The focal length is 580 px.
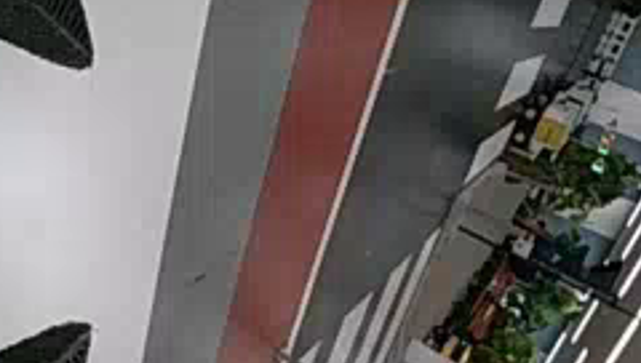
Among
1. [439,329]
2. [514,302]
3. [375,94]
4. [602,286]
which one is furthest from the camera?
[514,302]

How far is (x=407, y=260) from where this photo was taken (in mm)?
5942

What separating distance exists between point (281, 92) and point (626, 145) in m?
14.049

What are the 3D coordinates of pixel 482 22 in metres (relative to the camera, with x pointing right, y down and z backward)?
(1.206, -1.190, -4.366)

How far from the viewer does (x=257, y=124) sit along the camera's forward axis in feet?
7.041

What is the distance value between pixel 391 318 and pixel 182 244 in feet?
15.674

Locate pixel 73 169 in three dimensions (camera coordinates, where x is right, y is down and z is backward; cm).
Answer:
(-15.1, -0.7, -35.2)

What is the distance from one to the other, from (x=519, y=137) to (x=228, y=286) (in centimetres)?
706.5

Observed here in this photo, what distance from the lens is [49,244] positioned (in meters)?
0.361

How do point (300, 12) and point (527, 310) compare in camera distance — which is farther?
point (527, 310)

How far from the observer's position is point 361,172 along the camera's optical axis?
343.9 centimetres

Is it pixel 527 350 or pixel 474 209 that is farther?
pixel 527 350

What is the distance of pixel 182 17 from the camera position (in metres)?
0.373

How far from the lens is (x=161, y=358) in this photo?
2285mm

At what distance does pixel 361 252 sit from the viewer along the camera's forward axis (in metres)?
4.259

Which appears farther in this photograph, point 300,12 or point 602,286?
point 602,286

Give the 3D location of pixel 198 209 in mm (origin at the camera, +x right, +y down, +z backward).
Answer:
(-434, 100, -2056)

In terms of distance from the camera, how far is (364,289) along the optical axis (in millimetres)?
4889

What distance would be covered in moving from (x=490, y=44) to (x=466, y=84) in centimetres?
44.0

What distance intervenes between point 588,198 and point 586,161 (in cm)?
64.6

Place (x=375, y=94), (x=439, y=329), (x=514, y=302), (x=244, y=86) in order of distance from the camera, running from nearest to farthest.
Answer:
(x=244, y=86)
(x=375, y=94)
(x=439, y=329)
(x=514, y=302)

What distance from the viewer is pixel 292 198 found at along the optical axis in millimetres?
2741

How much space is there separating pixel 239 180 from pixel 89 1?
1.910 m
